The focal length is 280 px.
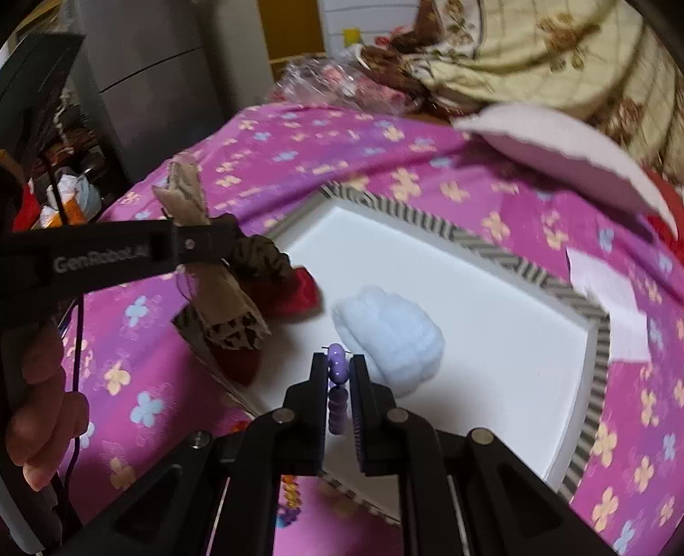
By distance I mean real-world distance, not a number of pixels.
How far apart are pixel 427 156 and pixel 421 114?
0.386m

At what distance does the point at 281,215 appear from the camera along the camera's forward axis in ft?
1.101

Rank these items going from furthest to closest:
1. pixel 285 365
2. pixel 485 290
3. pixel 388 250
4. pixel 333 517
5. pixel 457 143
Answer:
1. pixel 457 143
2. pixel 388 250
3. pixel 485 290
4. pixel 285 365
5. pixel 333 517

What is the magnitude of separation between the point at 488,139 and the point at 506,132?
0.046m

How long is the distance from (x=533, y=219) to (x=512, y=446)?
0.282 meters

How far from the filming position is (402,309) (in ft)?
0.602

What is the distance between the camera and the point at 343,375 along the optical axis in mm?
108

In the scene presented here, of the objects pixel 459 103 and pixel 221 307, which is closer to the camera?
pixel 221 307

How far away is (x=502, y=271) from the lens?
0.229 metres

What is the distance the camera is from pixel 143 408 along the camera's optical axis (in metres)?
0.185

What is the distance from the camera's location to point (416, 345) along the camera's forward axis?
0.167 meters

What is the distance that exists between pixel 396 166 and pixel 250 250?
28.9cm

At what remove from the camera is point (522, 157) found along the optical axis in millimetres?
322

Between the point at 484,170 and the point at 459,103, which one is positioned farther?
the point at 459,103

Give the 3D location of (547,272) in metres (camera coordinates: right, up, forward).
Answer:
(0.183, 0.007, 0.195)

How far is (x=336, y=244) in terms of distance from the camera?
0.938 ft

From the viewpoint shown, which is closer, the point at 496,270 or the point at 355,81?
the point at 496,270

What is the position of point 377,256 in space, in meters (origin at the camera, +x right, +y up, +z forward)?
(0.035, 0.022, 0.271)

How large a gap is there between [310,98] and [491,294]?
27.97 inches

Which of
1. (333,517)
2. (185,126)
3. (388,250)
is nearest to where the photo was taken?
(333,517)

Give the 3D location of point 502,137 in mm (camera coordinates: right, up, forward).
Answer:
(219, 193, 292)

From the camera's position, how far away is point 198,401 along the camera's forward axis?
19.1cm

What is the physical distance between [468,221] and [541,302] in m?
0.129
